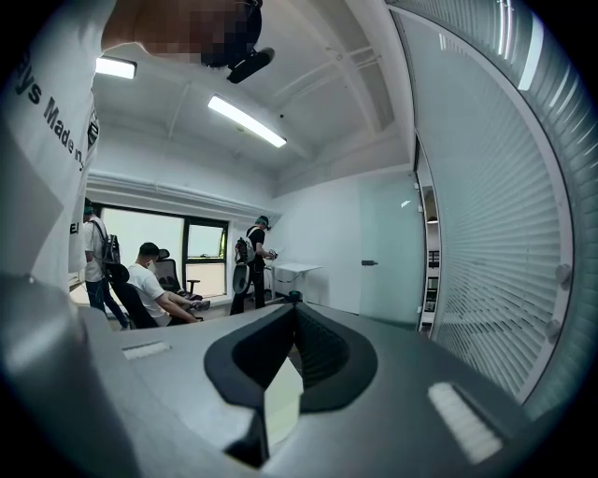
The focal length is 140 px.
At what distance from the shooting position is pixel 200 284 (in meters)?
2.434

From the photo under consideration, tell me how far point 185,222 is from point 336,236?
9.010 ft

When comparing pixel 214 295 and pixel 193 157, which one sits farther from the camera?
pixel 214 295

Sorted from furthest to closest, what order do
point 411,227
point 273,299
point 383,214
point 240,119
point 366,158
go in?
point 273,299 → point 366,158 → point 383,214 → point 411,227 → point 240,119

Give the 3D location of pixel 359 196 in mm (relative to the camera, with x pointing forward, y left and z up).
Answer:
(2013, -943, 590)

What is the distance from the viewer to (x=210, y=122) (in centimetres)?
174.9

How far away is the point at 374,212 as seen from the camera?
1.855 metres

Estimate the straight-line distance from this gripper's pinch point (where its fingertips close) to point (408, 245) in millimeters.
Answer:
2050

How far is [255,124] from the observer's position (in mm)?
1457

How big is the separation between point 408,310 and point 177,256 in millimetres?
3804

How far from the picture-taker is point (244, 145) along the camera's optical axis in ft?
7.614

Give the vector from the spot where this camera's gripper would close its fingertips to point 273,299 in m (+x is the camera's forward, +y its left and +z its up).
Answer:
(2.641, 0.487, -1.269)

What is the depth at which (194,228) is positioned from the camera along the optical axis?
7.885 feet

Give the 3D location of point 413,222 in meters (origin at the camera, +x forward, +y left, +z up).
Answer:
(1.542, -1.516, 0.164)

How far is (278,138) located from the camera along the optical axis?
1.738m

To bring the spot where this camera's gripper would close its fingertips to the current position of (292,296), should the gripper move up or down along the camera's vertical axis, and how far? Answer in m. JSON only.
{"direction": "down", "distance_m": 1.150}

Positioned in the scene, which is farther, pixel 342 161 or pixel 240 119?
pixel 342 161

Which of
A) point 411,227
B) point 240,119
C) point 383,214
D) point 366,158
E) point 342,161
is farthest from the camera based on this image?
point 342,161

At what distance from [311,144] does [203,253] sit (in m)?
3.134

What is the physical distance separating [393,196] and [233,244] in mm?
2992

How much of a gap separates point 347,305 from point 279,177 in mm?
3159

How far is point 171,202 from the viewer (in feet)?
5.779

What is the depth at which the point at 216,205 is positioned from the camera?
2416 mm

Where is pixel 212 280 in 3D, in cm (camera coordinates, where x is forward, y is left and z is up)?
(263.1, 177.0, -95.0)

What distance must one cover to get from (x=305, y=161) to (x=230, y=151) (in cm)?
160.8

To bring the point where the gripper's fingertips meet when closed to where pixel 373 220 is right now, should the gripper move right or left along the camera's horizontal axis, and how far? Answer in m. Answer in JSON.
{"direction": "right", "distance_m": 1.079}
